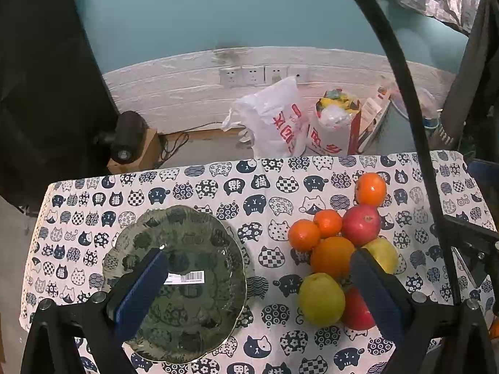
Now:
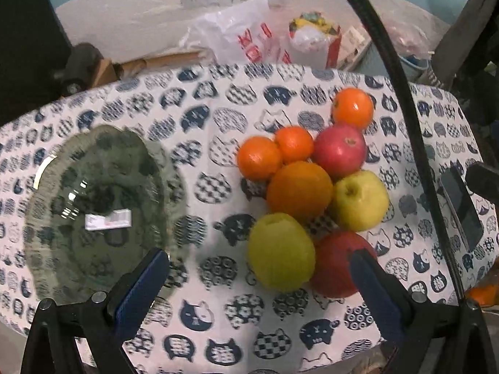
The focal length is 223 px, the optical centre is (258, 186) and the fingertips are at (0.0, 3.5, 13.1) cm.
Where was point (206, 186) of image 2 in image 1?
[267, 255]
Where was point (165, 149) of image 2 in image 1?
[233, 227]
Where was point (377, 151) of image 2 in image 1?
[391, 219]
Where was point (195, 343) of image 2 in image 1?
[254, 368]
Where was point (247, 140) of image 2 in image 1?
[295, 222]
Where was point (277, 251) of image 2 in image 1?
[319, 297]
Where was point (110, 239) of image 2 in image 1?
[185, 292]
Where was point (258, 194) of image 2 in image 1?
[303, 260]
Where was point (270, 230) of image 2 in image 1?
[313, 283]
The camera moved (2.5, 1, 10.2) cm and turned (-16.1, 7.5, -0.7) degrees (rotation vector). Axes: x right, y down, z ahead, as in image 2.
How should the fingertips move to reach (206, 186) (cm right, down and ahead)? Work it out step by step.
In image 1: (267, 255)
Lens distortion: too large to triangulate
Estimated depth ≈ 23.0 cm
Right of the camera = (x − centre x) × depth / focal length = (206 − 258) × 23.0 / 223 = -5.4 cm
Down from the camera = (y − centre y) × depth / focal length = (186 − 186) × 23.0 / 223 = 0.0 cm
Offset = (right, down, depth) − fingertips = (-5.4, 0.0, 23.0) − (0.0, 3.5, 13.1) = (-5.4, -3.5, 9.9) cm
Would closing now pinch that exact spot? no
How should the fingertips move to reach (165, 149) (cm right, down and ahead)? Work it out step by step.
In image 1: (233, 227)
Lens distortion: too large to triangulate
Estimated depth ≈ 25.4 cm
Right of the camera ≈ -11.3 cm
Down from the camera ≈ -4.4 cm
Offset = (right, down, depth) − fingertips = (-11.3, -4.4, 25.4) − (0.0, 3.5, 13.1) = (-11.3, -7.9, 12.3) cm
Would closing now pinch that exact spot? no
